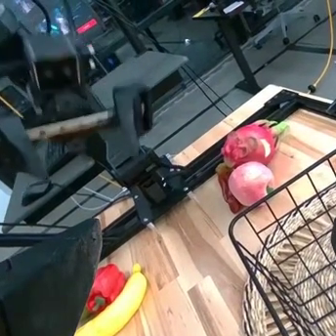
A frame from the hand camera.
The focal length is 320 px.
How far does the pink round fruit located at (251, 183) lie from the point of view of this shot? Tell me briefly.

The pink round fruit located at (251, 183) lies at roughly 0.52 m from the camera.

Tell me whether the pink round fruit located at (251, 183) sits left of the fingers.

No

